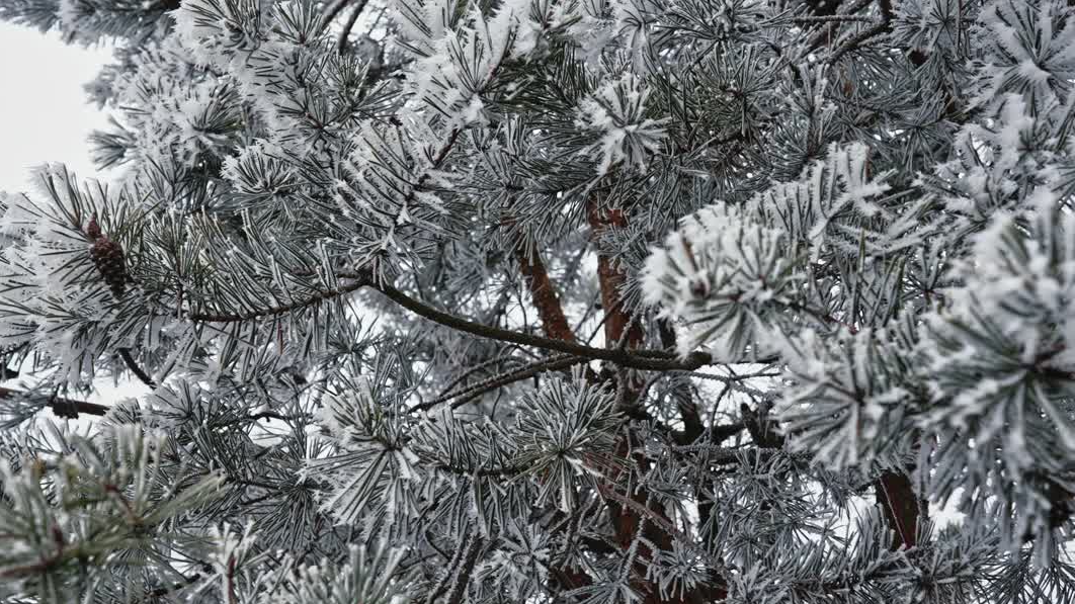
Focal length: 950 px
How do the pine branch at (x=548, y=343) and the pine cone at (x=108, y=260) compare, which is closer to the camera? -> pine cone
Work out how far pixel (x=72, y=249) is from the camera's viewpoint. Use centimetres. Leave out the unit. -> 50.2
How far away does pixel (x=52, y=257) sit from the point where this was shot in centimetres? Leave out the unit. -> 49.5
What's the distance to pixel (x=1011, y=179) from the camera position in centimetres? Leave out the unit. -> 51.1
Would you say pixel (x=255, y=503) lies more than 34 centimetres from where the camera is? Write 1 for yes and 0 for no. -> 1
Can you measure the pine branch at (x=548, y=343) to the pine cone at (x=108, y=260) in centimetres? Leave out the unit. -> 28.0
Using depth, how far is pixel (x=72, y=249) from pixel (x=1011, y=179) in centimetres? Leave out the unit. -> 50.3
Could you tell me how far apart pixel (x=52, y=257) and pixel (x=255, y=503) really are in centimetres? Leave out the unit. -> 26.3
